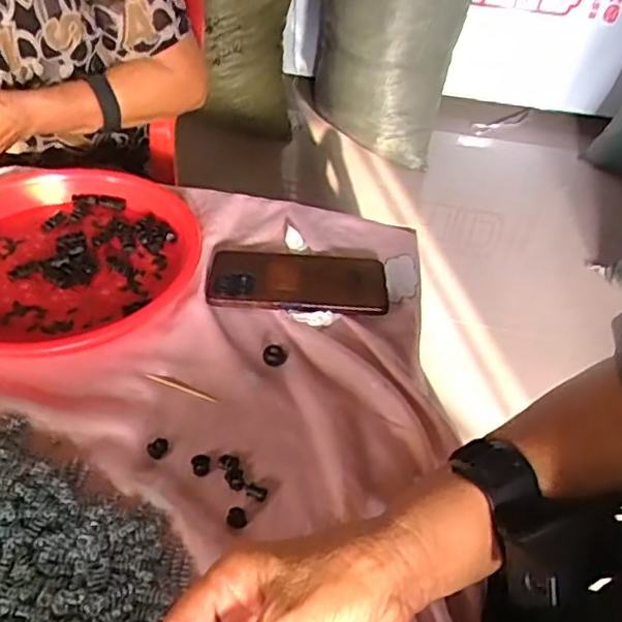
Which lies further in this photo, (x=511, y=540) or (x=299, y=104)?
(x=299, y=104)

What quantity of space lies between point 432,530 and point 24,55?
2.346 ft

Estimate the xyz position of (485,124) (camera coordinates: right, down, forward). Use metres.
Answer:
(0.557, -0.597, 1.977)

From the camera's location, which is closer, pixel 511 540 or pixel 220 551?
pixel 511 540

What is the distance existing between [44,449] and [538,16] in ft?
6.042

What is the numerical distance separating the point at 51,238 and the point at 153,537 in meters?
0.339

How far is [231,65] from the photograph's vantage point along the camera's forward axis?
1695mm

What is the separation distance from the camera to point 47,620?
0.339 meters

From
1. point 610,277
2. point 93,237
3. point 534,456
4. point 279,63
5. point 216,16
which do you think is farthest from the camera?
point 279,63

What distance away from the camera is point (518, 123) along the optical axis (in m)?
2.011

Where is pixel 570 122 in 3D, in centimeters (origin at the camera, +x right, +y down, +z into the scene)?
(86.2, -62.5, 204.9)

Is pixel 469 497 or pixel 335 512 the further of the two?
pixel 335 512

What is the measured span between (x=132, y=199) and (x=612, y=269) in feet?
3.656

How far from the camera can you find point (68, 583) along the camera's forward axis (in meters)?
0.356

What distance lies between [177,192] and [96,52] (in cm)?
26.0

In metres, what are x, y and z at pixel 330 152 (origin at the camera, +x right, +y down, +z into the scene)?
(0.056, -0.467, 1.820)

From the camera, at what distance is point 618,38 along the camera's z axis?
5.911 ft

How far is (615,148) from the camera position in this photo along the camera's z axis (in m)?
1.682

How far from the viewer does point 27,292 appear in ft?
1.804

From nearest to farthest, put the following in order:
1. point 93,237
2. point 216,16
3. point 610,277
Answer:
point 93,237, point 610,277, point 216,16

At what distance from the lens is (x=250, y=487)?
424 millimetres

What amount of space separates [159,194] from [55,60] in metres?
0.266

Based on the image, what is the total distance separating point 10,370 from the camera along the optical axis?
1.592 feet
